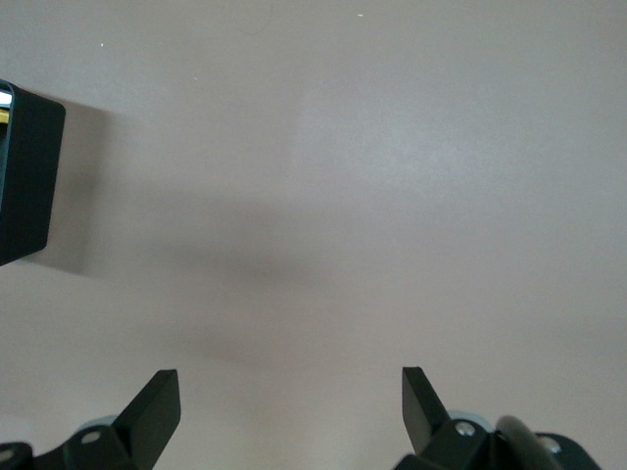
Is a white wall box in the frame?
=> no
Need the closer of point <194, 355> and the box to the camera.
=> box
